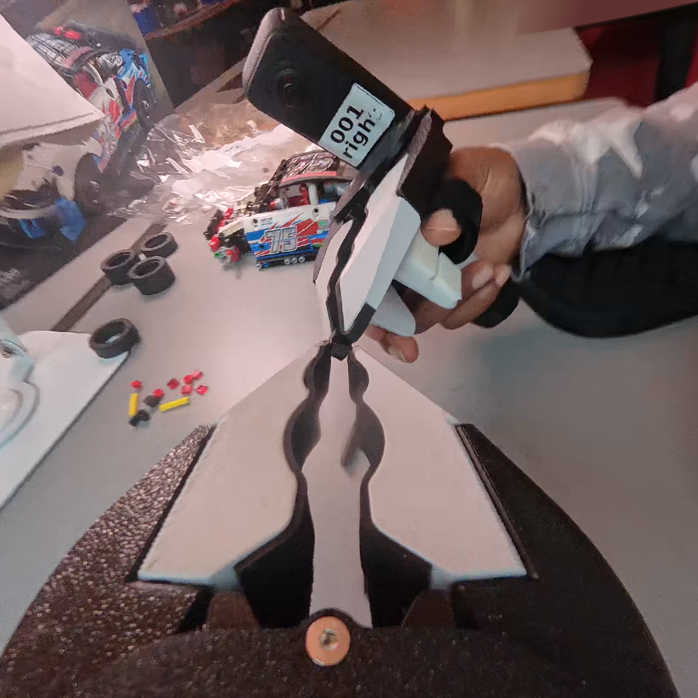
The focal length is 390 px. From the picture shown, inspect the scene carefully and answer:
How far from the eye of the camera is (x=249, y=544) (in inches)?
2.54

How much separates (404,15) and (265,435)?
4.194ft

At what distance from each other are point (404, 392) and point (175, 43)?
141.97 inches

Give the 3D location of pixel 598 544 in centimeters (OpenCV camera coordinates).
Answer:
(12.5, 9.9, 18.7)

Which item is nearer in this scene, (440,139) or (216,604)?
(216,604)

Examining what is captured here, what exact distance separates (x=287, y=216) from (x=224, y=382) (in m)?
0.185

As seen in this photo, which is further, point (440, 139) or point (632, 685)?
point (440, 139)

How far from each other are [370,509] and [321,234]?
0.370m

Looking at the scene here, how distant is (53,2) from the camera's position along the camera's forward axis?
1.613 ft

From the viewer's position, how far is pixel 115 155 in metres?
0.577

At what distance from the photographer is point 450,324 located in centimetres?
25.9

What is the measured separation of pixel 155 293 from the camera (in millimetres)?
440

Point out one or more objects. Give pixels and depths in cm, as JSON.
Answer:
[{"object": "bench", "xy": [535, 429], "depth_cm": 23.8}]

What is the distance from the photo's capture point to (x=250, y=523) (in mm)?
68

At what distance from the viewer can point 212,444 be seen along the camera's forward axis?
0.088 metres

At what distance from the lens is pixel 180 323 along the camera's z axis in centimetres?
39.1

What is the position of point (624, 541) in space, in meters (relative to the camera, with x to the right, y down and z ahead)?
(0.138, 0.097, 0.186)

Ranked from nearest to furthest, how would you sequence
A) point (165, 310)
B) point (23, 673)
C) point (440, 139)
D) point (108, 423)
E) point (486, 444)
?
point (23, 673) → point (486, 444) → point (440, 139) → point (108, 423) → point (165, 310)
